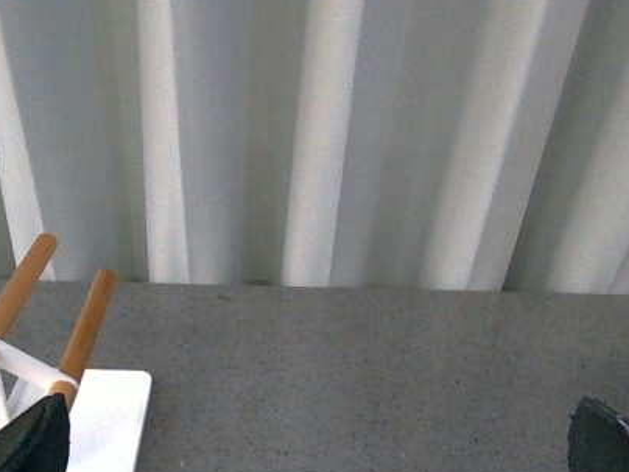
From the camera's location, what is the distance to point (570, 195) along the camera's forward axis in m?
0.69

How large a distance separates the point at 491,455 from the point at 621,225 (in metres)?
0.33

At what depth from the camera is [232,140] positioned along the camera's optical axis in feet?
1.96

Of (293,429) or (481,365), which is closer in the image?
(293,429)

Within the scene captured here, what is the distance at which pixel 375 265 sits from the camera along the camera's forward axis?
0.70 metres

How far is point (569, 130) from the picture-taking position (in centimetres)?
64.8

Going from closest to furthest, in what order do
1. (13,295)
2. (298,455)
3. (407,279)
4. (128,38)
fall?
(13,295) < (298,455) < (128,38) < (407,279)

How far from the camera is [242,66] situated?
56.9 centimetres

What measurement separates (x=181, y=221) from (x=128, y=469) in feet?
0.88

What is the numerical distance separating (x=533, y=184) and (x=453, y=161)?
84 mm

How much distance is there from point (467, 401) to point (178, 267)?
1.029ft

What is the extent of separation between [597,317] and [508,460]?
10.52 inches

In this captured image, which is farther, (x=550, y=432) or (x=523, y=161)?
(x=523, y=161)

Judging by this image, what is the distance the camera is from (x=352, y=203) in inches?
25.01

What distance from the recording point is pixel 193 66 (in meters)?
0.54

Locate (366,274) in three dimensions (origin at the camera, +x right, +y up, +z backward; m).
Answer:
(0.057, -0.044, -0.698)

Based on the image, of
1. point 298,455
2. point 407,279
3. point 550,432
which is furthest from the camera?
point 407,279

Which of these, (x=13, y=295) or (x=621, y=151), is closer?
(x=13, y=295)

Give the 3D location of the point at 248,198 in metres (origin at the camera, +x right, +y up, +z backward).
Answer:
(-0.069, 0.038, -0.641)

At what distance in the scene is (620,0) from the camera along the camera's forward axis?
0.59m

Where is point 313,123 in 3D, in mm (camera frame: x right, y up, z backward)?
(-2, 102, -586)

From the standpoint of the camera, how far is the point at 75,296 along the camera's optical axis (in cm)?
61.2

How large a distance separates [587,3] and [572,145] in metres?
0.13
